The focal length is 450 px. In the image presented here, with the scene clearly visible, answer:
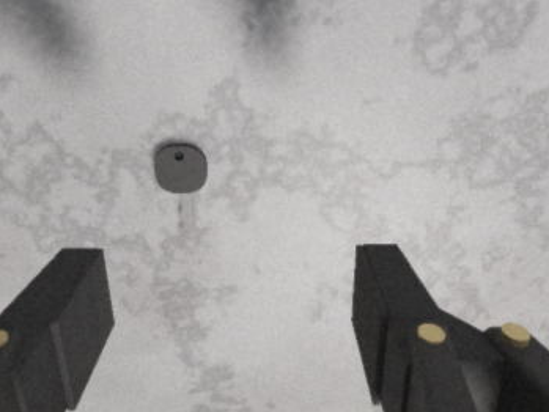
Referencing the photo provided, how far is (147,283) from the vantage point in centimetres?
21.6

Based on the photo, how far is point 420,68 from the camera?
16.8 centimetres

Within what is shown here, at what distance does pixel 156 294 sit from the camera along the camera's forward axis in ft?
0.72

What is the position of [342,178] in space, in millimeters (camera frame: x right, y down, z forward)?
(29, -12, 192)

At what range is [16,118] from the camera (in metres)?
0.17

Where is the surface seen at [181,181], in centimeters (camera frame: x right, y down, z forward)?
(-3.9, -1.1, 18.5)

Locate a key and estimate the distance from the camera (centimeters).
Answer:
(181, 176), 18.4 centimeters

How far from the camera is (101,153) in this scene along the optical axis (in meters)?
0.18

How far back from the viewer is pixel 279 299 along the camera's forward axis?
0.737 ft

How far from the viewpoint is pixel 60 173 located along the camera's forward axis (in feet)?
0.61

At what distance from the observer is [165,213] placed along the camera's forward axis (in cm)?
19.7
